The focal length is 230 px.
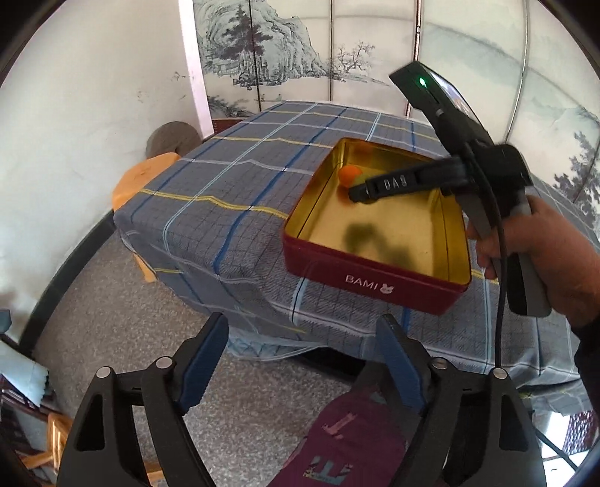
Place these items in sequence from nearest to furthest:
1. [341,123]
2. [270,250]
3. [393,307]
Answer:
1. [393,307]
2. [270,250]
3. [341,123]

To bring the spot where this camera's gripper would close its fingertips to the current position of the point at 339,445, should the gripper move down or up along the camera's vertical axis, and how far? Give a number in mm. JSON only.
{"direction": "down", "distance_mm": 180}

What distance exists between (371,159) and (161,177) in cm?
38.6

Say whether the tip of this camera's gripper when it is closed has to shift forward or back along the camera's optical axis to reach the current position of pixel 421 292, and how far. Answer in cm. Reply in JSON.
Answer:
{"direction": "forward", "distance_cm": 4.3}

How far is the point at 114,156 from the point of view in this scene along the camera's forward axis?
101.4 centimetres

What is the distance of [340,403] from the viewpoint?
234 mm

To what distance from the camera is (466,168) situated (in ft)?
0.360

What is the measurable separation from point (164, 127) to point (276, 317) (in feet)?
5.325

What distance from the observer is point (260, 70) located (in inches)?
43.21

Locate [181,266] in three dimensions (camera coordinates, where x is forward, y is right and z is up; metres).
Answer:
(0.310, -0.178, -0.021)

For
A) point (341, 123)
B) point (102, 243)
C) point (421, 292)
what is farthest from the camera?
point (102, 243)

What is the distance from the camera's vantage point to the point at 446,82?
115mm

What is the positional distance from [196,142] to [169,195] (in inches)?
59.02

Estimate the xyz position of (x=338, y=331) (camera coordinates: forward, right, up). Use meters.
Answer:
(0.203, 0.035, -0.073)

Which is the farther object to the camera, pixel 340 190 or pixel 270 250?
pixel 340 190

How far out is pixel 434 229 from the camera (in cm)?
26.4

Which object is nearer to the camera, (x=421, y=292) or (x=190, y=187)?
(x=421, y=292)

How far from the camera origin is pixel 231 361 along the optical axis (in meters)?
0.740

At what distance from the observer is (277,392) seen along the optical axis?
673mm

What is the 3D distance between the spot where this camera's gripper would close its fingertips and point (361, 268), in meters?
0.072

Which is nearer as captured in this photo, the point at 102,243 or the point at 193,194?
the point at 193,194

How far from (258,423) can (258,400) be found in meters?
0.083

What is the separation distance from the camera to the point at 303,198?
9.11 inches

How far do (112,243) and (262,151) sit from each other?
1.401 m

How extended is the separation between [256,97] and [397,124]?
115.5cm

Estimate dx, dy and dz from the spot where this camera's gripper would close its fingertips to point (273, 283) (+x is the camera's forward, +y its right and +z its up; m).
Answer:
(0.094, -0.026, 0.005)

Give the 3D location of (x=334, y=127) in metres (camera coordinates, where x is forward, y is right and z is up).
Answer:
(0.481, 0.078, 0.294)
